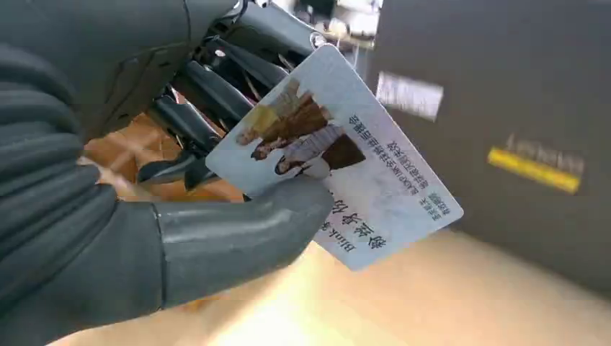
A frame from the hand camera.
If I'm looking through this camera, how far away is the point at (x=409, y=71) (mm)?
~322 mm.
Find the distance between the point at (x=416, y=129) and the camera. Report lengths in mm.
~350 mm.
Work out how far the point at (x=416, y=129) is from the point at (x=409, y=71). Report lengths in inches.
~2.6 in.
